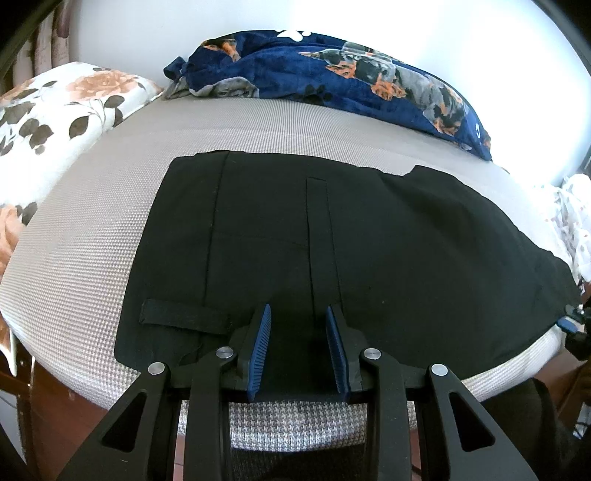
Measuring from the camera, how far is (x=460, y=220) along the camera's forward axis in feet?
0.632

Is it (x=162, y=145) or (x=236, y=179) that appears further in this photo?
(x=162, y=145)

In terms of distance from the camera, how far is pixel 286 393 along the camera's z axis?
9.4cm

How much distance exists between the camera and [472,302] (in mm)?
141

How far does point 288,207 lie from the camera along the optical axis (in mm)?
163

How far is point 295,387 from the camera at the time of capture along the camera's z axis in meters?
0.097

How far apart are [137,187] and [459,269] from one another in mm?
315

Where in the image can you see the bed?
(92, 241)

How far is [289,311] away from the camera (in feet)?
0.395

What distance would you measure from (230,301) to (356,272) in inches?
3.17

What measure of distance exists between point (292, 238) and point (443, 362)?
5.31 inches

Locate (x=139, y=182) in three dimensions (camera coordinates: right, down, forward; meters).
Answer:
(-0.162, -0.062, 0.191)

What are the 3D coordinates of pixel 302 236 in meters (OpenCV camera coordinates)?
(0.005, -0.002, 0.151)

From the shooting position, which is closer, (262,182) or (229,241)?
(229,241)

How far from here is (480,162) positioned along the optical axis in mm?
461

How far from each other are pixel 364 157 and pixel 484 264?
20.2 cm

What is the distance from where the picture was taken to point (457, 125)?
0.417 metres

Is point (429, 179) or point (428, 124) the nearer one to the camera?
point (429, 179)
